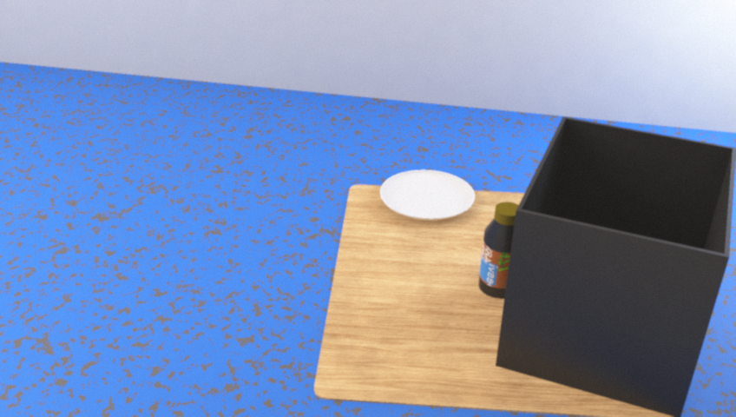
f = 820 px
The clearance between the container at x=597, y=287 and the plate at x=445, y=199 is 12.2cm.
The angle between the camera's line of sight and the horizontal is 32°.
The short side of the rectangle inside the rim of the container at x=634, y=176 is 17.9cm.
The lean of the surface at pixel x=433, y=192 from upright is 90°.
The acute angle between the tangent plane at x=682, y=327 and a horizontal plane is 90°.
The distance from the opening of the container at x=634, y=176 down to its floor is 18.9cm.
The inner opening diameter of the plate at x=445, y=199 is 12.7cm.
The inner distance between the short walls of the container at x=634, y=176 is 21.5cm.
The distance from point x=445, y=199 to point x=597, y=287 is 40.1cm.
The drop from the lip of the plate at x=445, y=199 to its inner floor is 1.0cm.
